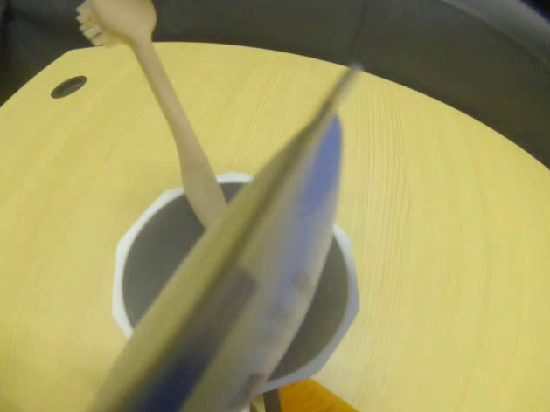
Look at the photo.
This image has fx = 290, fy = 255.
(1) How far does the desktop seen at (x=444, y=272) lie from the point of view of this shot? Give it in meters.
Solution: 0.196
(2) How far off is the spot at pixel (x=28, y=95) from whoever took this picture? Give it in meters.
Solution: 0.271
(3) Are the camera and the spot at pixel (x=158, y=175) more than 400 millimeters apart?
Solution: No.
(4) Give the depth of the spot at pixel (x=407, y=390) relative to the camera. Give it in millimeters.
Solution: 145
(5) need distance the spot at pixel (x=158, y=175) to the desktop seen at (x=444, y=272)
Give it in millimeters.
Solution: 239
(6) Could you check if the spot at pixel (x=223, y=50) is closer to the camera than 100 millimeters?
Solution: No.
